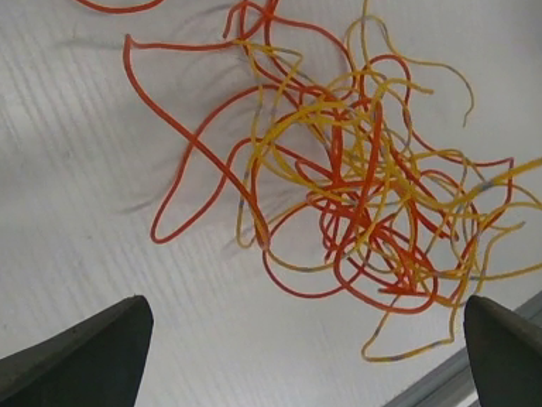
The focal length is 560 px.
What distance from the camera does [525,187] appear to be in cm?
37.8

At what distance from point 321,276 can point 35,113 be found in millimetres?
159

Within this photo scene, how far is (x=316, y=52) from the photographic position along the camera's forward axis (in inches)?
10.87

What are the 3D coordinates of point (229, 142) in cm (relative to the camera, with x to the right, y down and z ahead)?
(-2.1, -2.8, 26.1)

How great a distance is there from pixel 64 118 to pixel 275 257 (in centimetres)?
11.8

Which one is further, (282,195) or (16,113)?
(282,195)

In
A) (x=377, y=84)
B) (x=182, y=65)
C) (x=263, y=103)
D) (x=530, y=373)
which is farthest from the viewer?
(x=377, y=84)

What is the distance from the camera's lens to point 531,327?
0.113 metres

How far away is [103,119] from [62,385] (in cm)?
15.2

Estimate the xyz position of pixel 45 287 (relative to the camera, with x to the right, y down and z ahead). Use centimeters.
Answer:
(-9.4, 3.5, 23.1)

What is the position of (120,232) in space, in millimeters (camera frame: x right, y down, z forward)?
(-66, 13, 242)

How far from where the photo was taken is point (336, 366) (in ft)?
1.040

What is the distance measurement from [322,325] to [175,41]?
16.5 centimetres

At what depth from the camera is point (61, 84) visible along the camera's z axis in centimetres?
22.2

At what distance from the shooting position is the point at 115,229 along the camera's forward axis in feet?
0.790

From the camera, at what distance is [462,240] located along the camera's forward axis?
13.90 inches

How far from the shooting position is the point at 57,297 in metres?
0.234

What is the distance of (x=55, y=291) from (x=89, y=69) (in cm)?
9.1

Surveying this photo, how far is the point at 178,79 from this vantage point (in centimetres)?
24.5

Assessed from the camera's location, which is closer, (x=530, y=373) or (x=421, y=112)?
(x=530, y=373)

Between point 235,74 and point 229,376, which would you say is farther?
point 229,376

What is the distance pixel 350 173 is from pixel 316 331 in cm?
9.0

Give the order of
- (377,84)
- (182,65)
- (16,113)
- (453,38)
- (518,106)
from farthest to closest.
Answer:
(518,106) → (453,38) → (377,84) → (182,65) → (16,113)
